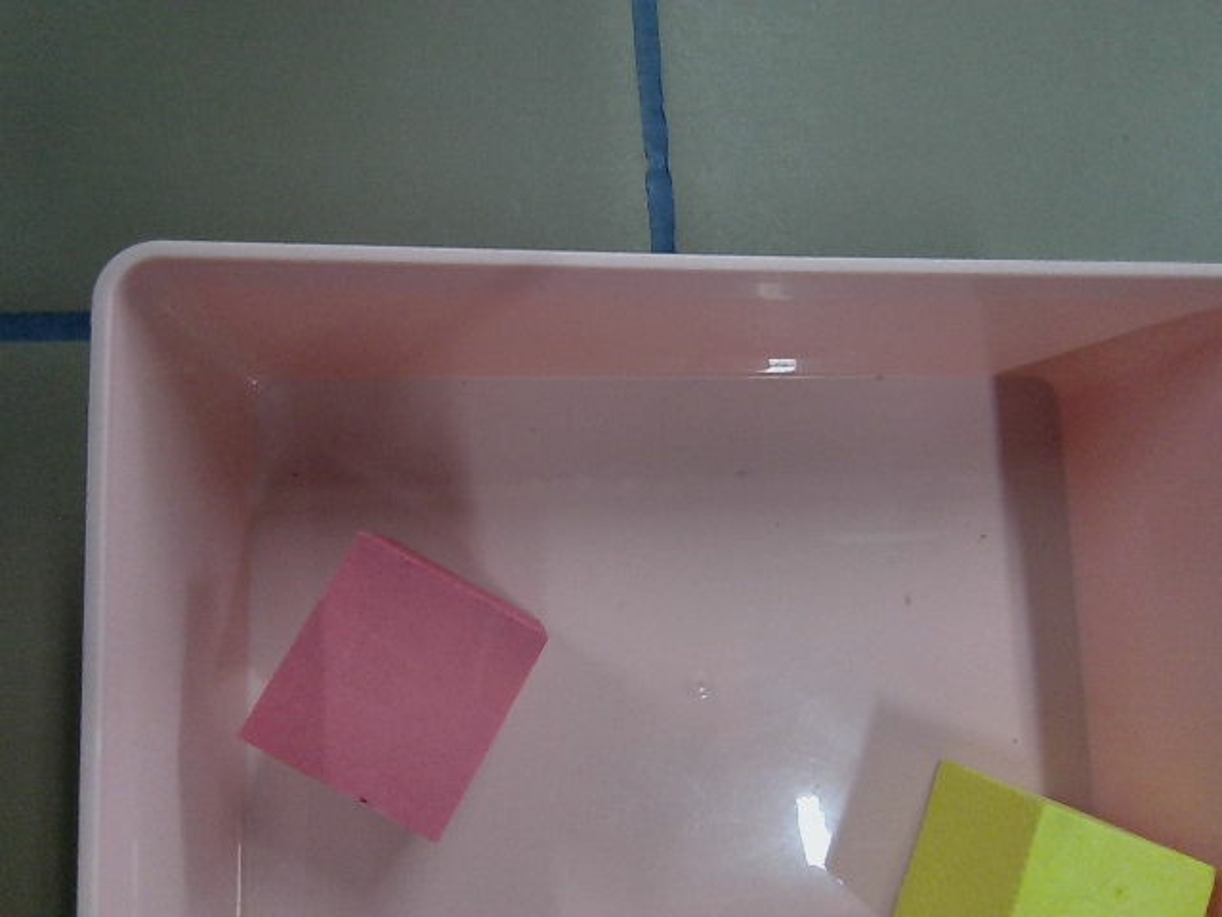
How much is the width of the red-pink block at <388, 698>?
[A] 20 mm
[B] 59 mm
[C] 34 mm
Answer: B
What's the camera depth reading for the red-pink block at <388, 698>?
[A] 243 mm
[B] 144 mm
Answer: A
